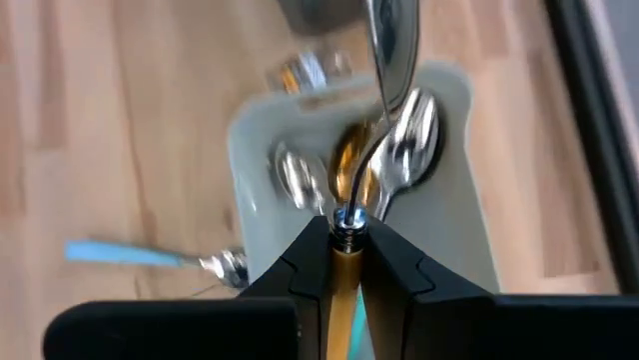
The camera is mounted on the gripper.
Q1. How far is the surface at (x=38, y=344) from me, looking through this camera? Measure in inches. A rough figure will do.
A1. 10 inches

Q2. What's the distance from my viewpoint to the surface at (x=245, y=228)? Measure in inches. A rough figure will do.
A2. 10 inches

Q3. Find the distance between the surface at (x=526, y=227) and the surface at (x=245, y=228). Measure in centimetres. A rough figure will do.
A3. 21 centimetres

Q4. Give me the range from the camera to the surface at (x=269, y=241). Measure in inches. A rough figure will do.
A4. 10 inches

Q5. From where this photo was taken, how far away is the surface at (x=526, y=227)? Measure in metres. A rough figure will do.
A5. 0.24 metres

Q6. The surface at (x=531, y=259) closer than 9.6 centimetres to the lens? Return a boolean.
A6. false

